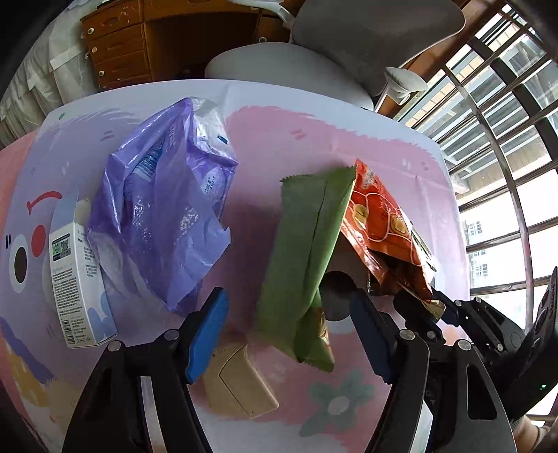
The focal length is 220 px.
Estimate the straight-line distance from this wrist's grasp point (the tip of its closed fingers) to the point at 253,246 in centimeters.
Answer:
4.9

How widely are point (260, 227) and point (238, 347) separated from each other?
91 millimetres

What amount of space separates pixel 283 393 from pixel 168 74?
1441mm

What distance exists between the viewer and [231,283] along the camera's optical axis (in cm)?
15.0

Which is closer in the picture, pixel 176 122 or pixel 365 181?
pixel 176 122

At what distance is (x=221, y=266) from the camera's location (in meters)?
0.151

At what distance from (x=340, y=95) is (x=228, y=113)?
513mm

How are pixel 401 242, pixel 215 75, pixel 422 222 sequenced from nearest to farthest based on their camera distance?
1. pixel 401 242
2. pixel 422 222
3. pixel 215 75

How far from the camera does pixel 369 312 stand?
0.091m

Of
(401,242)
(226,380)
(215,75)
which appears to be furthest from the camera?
(215,75)

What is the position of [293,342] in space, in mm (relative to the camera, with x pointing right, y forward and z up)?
(4, 118, -62)

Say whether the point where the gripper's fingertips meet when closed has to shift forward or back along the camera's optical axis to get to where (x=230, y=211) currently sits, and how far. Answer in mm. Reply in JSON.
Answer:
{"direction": "forward", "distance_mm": 32}

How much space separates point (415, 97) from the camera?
0.590 m

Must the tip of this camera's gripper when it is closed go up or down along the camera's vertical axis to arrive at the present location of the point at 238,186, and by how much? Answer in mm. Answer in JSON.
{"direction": "up", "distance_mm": 78}

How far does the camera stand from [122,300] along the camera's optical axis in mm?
123

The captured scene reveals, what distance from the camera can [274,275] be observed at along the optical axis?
13.0 centimetres

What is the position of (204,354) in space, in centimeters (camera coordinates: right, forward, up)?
(-3.5, 7.9, -5.1)

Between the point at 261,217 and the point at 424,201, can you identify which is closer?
the point at 261,217

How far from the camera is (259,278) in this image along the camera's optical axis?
0.512 feet

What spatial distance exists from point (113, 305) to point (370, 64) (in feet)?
2.691

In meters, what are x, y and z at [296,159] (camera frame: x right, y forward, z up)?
(0.010, 0.190, 0.074)

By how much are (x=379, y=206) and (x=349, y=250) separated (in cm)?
4.5

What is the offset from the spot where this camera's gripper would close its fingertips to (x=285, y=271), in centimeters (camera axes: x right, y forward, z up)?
(-0.1, -0.5, 1.5)

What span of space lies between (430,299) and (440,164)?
0.253m

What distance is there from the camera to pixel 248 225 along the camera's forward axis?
164mm

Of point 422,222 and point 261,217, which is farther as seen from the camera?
point 422,222

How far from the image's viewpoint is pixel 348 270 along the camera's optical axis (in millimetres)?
171
